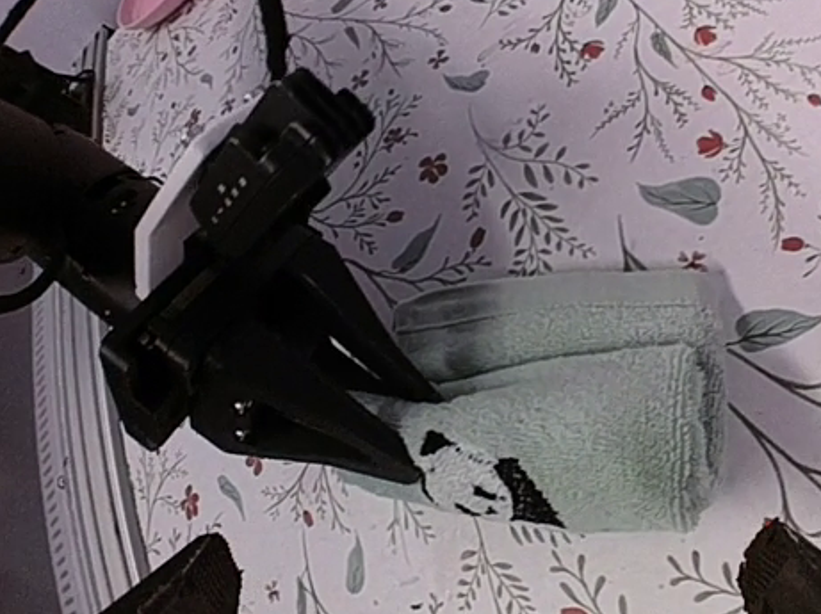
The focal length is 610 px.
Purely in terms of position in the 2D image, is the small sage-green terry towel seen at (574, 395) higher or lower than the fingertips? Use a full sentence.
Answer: The small sage-green terry towel seen at (574, 395) is higher in the 2D image.
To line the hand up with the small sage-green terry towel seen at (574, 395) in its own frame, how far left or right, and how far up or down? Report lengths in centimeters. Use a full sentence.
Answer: To line the gripper up with the small sage-green terry towel seen at (574, 395) in its own frame, it should move 2.5 centimeters to the right and 2.1 centimeters down.
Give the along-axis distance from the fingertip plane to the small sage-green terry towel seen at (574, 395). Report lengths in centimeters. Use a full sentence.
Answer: For the fingertips to be even with the small sage-green terry towel seen at (574, 395), the arm must advance 7.6 centimeters.
